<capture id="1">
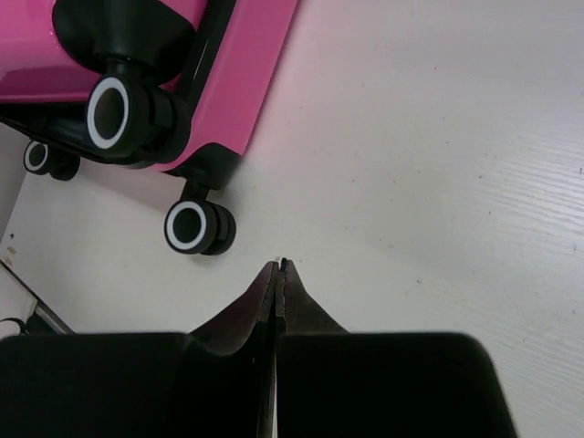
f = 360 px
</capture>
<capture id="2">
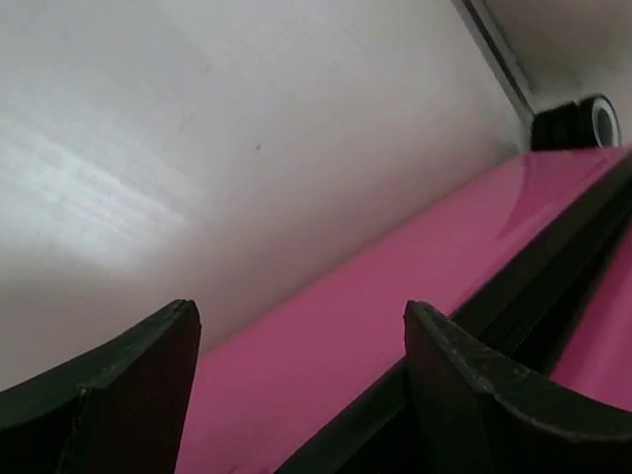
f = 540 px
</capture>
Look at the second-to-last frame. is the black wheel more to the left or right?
left

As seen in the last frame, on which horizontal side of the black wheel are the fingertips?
left

